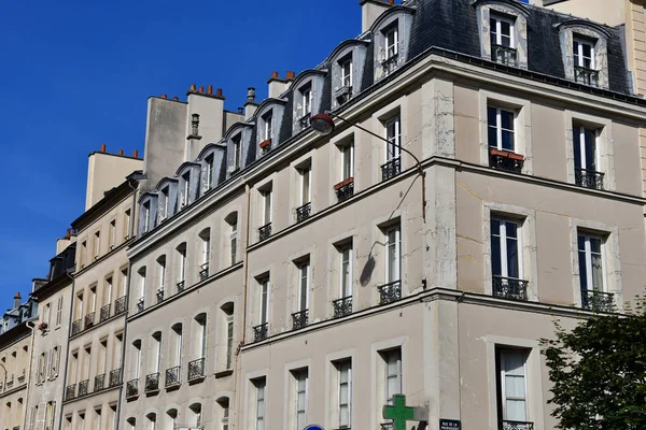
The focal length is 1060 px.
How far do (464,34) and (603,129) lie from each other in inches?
153

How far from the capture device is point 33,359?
4684 centimetres

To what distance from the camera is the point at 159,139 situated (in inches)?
1500

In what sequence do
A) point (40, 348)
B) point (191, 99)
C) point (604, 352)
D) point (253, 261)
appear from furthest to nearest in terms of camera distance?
point (40, 348) > point (191, 99) > point (253, 261) > point (604, 352)

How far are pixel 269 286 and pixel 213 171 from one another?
611cm

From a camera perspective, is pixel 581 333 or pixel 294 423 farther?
pixel 294 423

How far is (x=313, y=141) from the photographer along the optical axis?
2553 cm

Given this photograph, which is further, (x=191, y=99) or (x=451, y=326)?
(x=191, y=99)

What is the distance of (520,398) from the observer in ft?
68.2

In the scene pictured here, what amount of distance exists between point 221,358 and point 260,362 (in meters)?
2.73

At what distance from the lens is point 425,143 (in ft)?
70.2

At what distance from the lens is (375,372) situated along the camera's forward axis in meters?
21.6

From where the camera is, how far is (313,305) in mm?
24406

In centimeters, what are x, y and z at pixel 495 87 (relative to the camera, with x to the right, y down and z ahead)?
(363, -268, 2223)

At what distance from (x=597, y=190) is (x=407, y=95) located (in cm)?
460

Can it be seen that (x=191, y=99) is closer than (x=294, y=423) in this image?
No

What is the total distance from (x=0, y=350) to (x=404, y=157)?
38526mm

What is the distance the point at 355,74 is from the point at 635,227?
7156 millimetres

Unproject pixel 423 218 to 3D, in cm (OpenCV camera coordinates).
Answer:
(199, 7, 2095)

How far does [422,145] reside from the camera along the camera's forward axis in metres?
21.5

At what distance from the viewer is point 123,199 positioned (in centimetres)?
3909

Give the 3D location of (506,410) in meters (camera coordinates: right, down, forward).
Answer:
(3.57, 3.80, 20.56)

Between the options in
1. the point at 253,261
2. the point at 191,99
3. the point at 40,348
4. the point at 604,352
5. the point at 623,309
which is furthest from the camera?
the point at 40,348
